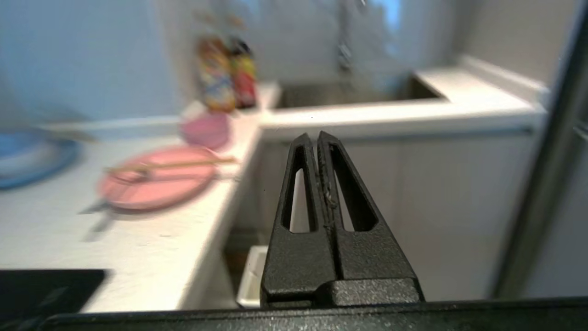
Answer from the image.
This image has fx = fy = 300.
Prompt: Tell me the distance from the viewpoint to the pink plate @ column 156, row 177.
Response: The camera is 53.9 cm from the pink plate @ column 156, row 177.

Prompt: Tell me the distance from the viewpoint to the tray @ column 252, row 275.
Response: The camera is 69.5 cm from the tray @ column 252, row 275.

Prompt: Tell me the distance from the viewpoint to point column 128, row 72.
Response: The camera is 68.6 cm from point column 128, row 72.

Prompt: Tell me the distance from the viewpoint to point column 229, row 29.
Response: The camera is 111.1 cm from point column 229, row 29.

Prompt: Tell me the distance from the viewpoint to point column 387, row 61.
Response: The camera is 124.6 cm from point column 387, row 61.

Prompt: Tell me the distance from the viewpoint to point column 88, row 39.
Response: The camera is 65.1 cm from point column 88, row 39.

